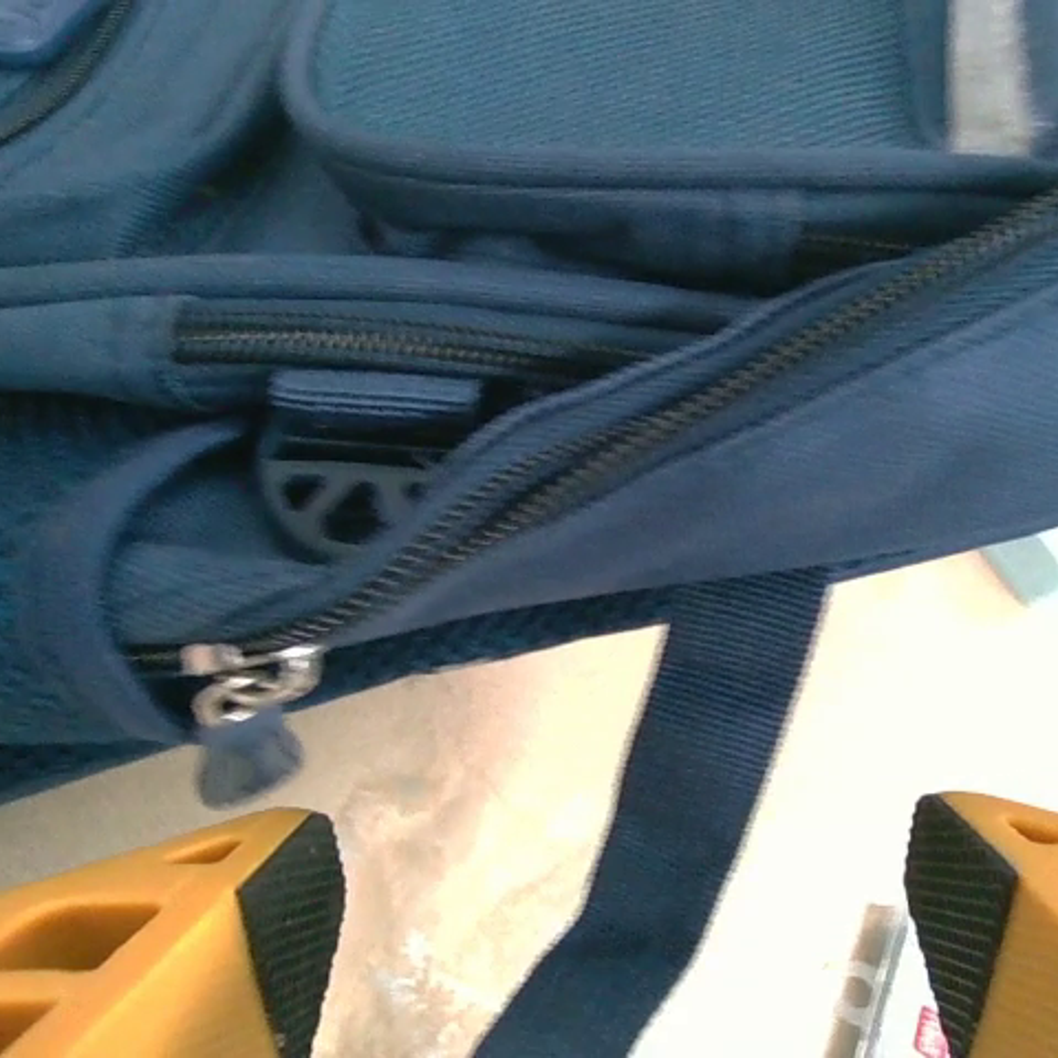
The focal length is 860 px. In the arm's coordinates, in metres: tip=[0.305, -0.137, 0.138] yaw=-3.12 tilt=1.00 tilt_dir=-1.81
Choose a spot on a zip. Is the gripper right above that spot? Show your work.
Zip: at (600, 457)
Going straight down, the gripper lands at: (409, 911)
Error right in the image ≈ -0.009 m, after correcting for the viewing angle (in raw pixels, the point is right of the landing spot)
Error up in the image ≈ 0.035 m
Image right, in the arm's axes = (cos(yaw), sin(yaw)) = (cos(-3.12), sin(-3.12)) = (-1.000, -0.022)
Image up, in the arm's axes = (-sin(yaw), cos(yaw)) = (0.022, -1.000)
Move = error right * image right + error up * image up = -0.009 * (-1.000, -0.022) + 0.035 * (0.022, -1.000) = (0.010, -0.035) m
Goal = tip + move = (0.305, -0.137) + (0.010, -0.035) = (0.315, -0.172) m
Length of the move = sqrt(0.010^2 + (-0.035)^2) = 0.036 m
Lined up (within 0.02 m)? 0.036 >= 0.02, so no
